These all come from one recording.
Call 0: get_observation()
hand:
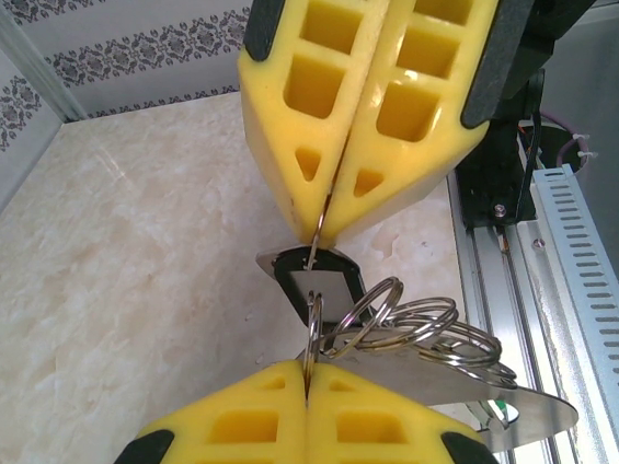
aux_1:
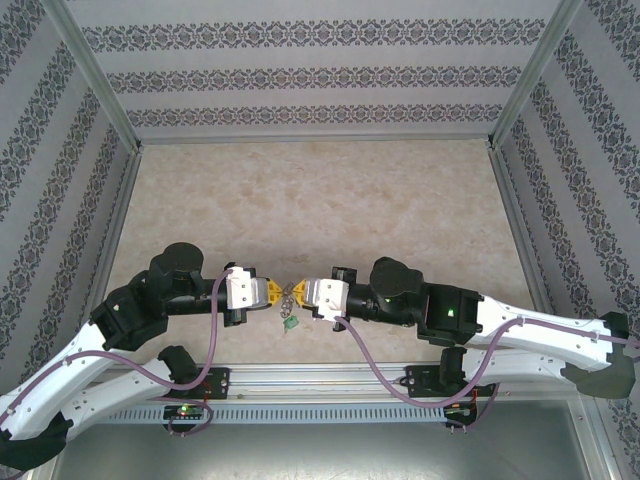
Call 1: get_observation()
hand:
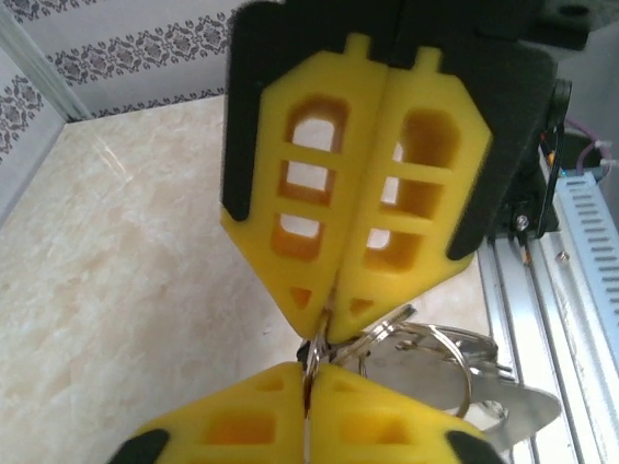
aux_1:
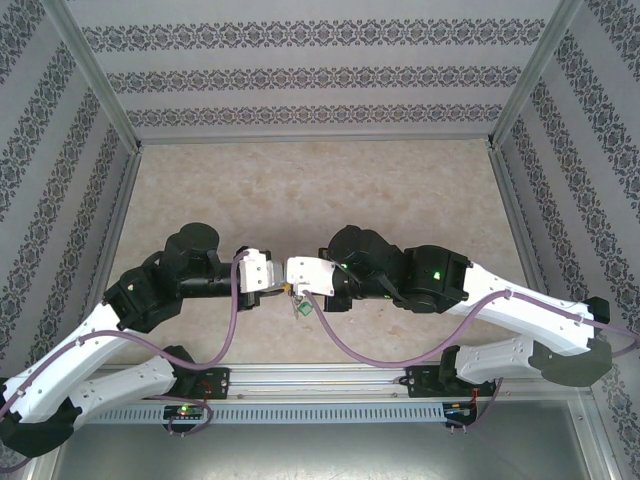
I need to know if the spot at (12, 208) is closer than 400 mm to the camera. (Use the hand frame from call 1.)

No

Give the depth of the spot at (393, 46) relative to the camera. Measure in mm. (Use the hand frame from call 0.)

The spot at (393, 46) is at a depth of 83 mm.

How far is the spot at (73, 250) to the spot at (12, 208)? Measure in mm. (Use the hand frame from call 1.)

From the spot at (73, 250) to the spot at (12, 208) it is 213 mm.

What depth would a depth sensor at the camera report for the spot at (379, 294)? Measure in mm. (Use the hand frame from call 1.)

Seen from the camera, the spot at (379, 294) lies at a depth of 91 mm.

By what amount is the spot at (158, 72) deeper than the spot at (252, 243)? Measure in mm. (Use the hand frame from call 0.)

Depth-wise, the spot at (158, 72) exceeds the spot at (252, 243) by 303 mm.

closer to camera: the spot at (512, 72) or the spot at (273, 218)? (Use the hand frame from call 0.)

In the depth comparison of the spot at (512, 72) and the spot at (273, 218), the closer one is the spot at (512, 72).

